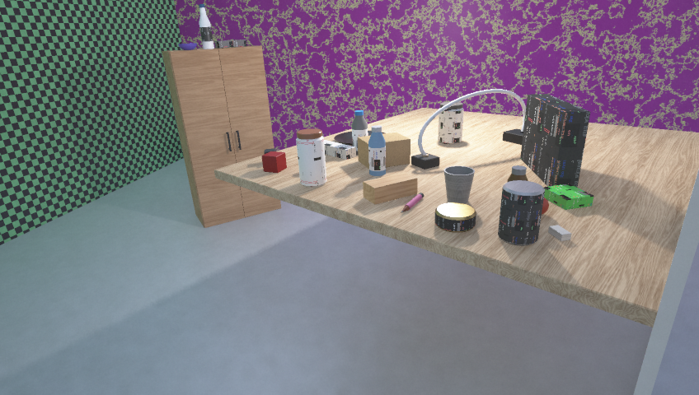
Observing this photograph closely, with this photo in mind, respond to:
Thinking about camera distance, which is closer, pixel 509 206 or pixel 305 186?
pixel 509 206

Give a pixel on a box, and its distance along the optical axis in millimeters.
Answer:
[393,150], 1256 millimeters

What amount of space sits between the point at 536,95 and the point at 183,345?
1527 mm

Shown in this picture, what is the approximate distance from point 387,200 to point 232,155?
1721mm

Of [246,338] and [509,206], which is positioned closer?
[509,206]

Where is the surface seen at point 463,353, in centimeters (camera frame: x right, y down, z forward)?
(41.4, 56.6, 147.9)

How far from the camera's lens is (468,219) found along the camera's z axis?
0.833 meters

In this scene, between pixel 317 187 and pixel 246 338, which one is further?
pixel 246 338

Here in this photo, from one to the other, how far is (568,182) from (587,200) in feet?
0.316

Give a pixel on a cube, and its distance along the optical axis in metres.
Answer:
(274,161), 1.256 metres

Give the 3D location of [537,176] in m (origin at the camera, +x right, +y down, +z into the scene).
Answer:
(0.522, -0.058, 1.131)

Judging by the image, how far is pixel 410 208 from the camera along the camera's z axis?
3.139 ft

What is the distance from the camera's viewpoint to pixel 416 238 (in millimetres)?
849

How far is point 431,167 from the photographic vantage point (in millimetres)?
1243

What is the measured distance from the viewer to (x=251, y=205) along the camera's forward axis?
267.5cm

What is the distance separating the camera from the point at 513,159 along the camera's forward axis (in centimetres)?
128.6

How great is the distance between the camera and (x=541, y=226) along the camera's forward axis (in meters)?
0.853

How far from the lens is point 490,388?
4.373 feet

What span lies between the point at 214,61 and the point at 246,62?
0.179 metres
